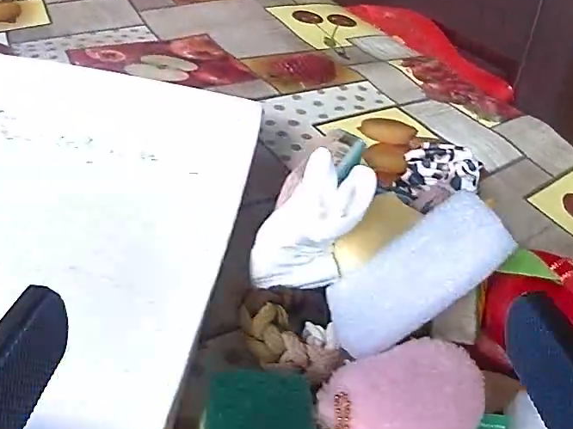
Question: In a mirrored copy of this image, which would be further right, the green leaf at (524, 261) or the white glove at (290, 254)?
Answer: the white glove

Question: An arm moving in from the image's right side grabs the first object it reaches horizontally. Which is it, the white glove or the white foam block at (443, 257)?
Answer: the white foam block

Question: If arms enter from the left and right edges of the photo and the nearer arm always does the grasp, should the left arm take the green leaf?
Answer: no

